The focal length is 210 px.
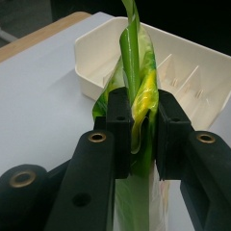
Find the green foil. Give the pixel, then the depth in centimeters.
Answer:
[138, 91], 10.4 centimeters

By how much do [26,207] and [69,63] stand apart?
0.409 meters

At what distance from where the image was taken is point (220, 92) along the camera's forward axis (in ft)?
1.092

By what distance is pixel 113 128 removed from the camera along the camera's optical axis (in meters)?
0.083

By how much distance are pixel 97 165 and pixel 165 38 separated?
0.335m

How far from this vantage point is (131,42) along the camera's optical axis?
118 millimetres

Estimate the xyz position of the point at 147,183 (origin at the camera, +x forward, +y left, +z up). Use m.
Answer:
(0.098, -0.015, -0.032)

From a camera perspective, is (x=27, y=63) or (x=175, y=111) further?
(x=27, y=63)

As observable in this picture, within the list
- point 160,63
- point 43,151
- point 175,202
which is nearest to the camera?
point 175,202

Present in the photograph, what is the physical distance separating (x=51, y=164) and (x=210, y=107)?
27.0 cm

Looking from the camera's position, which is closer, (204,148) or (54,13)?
(204,148)

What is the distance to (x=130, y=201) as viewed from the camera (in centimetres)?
10.5

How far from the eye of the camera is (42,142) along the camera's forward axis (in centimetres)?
30.5

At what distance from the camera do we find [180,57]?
0.355 metres

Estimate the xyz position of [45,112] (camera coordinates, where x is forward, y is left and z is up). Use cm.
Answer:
(34.4, 11.3, 0.5)

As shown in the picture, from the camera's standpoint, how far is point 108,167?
6.2 centimetres

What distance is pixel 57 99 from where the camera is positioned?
0.365 metres

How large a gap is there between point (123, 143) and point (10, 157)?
25.4 centimetres
